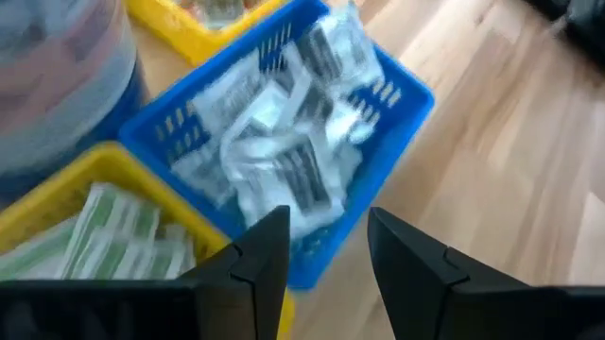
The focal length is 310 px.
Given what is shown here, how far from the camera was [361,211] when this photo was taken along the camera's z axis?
15.7cm

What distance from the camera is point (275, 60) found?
20.4 centimetres

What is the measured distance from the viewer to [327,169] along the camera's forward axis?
16.9 cm

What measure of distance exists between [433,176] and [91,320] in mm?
250

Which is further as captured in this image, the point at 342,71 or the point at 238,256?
the point at 342,71

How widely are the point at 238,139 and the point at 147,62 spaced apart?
103 millimetres

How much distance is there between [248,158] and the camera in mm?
163

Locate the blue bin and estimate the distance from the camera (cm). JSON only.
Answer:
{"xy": [397, 85], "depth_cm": 20.5}

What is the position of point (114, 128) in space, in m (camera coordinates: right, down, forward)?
(-0.085, -0.020, 0.136)

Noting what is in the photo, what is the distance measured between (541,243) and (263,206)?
0.243 metres

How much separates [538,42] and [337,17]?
31.0cm

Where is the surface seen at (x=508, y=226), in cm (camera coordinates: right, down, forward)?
(16.9, 4.4, 25.1)

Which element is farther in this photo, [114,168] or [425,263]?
[114,168]

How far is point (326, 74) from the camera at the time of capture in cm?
20.1

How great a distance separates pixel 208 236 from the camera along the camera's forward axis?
132 millimetres

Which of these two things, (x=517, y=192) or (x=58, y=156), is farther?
(x=517, y=192)

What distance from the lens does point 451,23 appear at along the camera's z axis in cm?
32.7

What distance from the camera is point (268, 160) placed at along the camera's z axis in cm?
15.9
